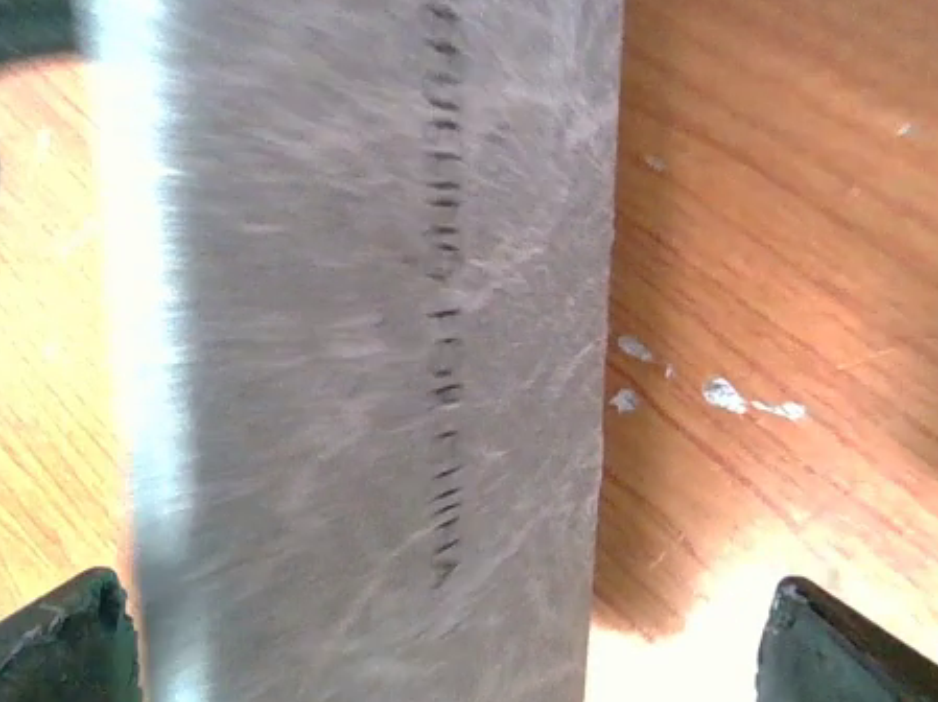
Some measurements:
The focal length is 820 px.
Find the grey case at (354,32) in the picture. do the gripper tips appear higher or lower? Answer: lower
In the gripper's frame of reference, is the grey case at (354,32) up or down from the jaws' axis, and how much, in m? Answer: up 0.062 meters
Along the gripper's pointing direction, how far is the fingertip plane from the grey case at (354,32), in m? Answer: 0.013 meters
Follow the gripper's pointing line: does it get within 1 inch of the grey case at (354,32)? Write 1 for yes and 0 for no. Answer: 0
